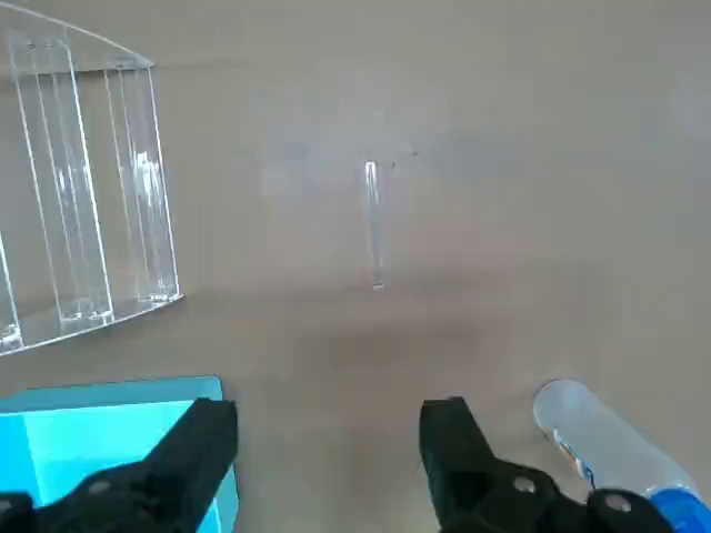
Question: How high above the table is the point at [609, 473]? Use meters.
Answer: 0.205

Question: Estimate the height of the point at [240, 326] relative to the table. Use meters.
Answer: 0.000

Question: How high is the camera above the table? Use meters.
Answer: 0.595

